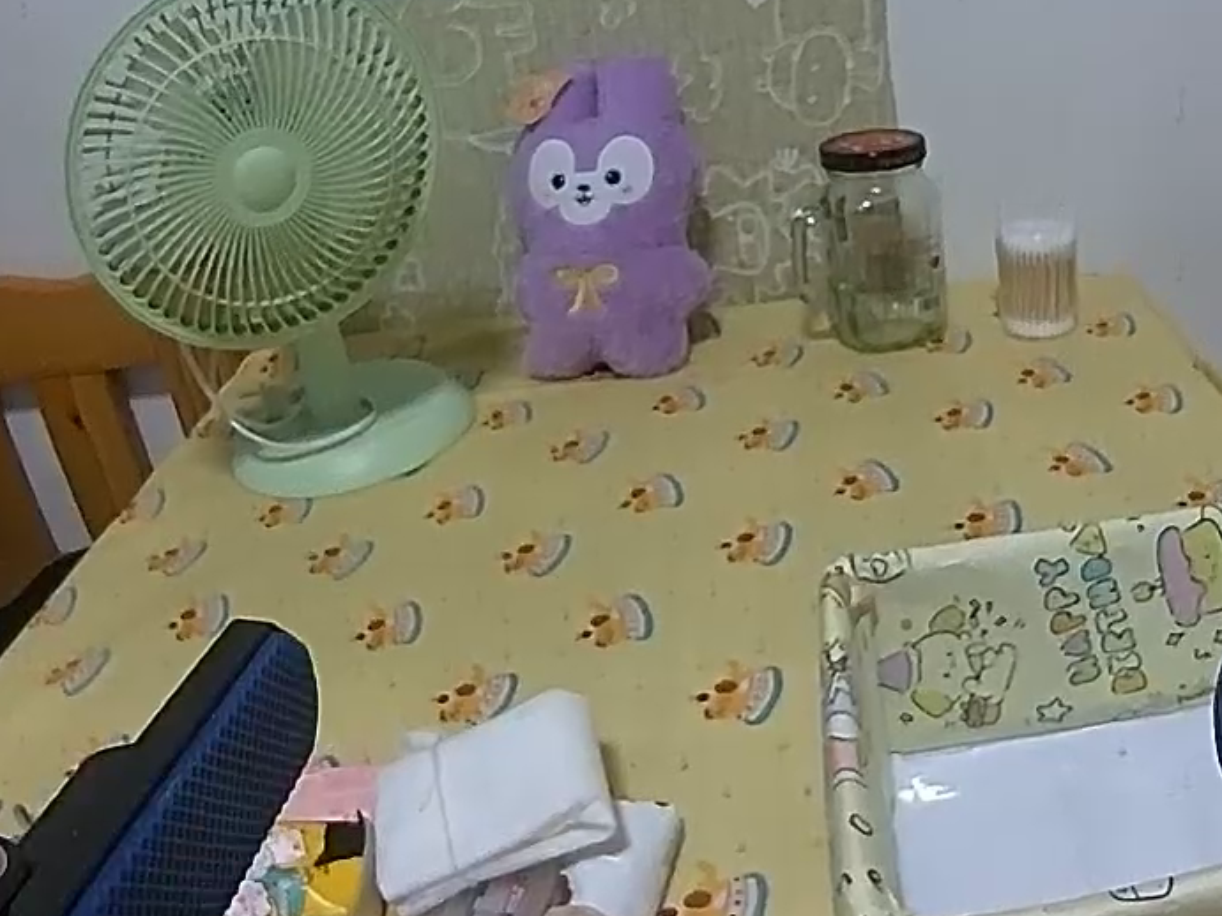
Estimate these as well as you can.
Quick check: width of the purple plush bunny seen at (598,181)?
About 4.7 inches.
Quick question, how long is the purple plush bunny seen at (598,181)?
About 8.8 inches.
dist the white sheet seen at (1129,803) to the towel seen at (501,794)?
About 8.5 inches.
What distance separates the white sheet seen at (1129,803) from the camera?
About 13.4 inches.
